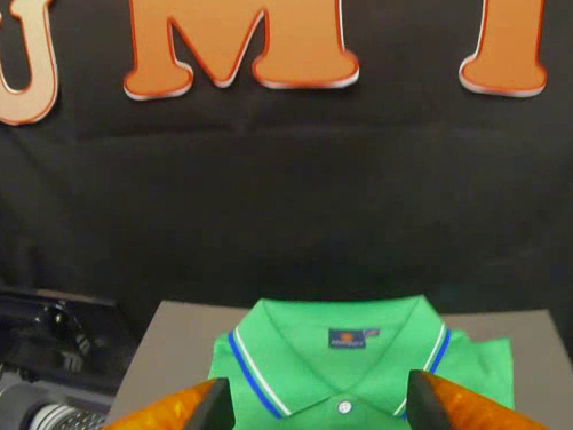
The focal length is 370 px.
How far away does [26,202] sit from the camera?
74.3 cm

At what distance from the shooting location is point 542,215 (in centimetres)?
59.0

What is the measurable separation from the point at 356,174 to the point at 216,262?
0.354 m

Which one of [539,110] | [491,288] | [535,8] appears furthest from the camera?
[491,288]

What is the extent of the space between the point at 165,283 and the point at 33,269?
0.470 m

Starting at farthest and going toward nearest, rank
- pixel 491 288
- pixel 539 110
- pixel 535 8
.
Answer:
pixel 491 288 > pixel 539 110 > pixel 535 8

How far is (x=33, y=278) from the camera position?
35.55 inches

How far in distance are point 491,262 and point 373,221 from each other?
0.279 m

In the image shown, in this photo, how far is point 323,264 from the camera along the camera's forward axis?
718mm

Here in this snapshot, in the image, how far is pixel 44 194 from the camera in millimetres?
718

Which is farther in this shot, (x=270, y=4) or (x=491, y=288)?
(x=491, y=288)

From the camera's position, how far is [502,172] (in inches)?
22.11

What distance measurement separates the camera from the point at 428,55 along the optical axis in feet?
1.567

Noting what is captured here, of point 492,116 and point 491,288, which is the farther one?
point 491,288

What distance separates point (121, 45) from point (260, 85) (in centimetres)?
26.2

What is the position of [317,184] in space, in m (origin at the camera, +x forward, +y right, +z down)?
(0.624, 0.052, -0.059)

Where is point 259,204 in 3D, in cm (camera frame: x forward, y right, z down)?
(65.8, -4.9, -2.2)

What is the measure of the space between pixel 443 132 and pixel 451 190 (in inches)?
4.85

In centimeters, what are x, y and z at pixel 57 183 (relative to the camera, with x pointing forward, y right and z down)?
(69.3, -50.6, -8.2)

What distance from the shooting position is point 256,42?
1.611 ft

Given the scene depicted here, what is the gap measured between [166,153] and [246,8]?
31.4cm

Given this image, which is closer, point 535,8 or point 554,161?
point 535,8

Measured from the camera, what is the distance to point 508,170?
1.829 feet
